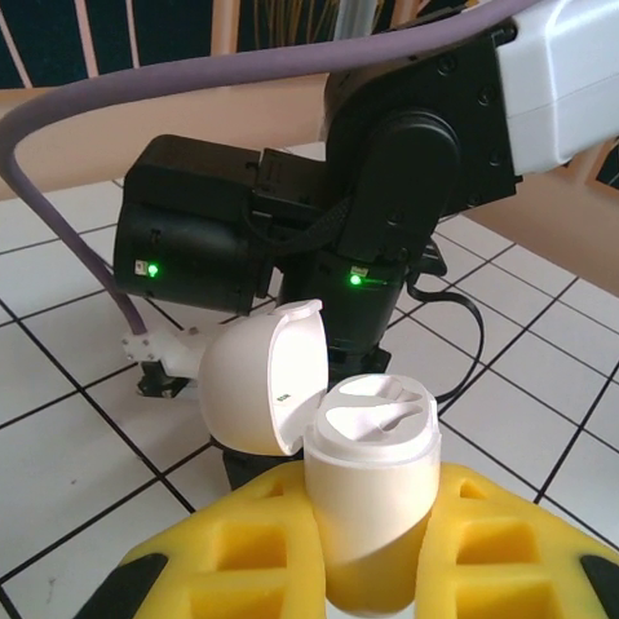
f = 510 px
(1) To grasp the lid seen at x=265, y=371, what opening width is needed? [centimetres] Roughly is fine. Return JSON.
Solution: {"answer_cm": 2}
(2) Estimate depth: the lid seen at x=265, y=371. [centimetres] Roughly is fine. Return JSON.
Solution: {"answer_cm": 7}
